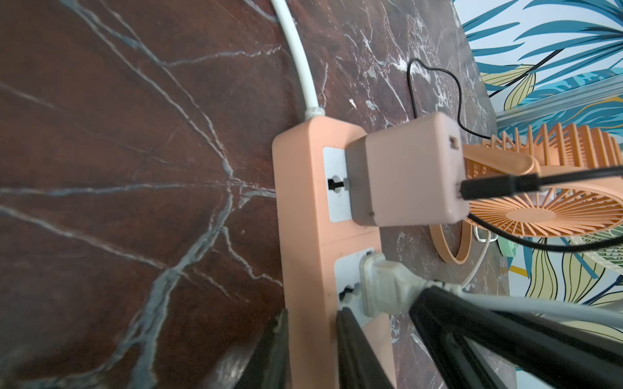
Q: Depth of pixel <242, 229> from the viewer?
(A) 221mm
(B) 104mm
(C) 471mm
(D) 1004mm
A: B
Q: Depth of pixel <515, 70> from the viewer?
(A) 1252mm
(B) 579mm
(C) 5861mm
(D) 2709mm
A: B
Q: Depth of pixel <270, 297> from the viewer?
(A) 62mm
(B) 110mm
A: B
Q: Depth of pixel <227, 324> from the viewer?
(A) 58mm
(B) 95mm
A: B
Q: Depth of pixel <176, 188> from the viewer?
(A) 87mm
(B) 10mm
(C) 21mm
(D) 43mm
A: A
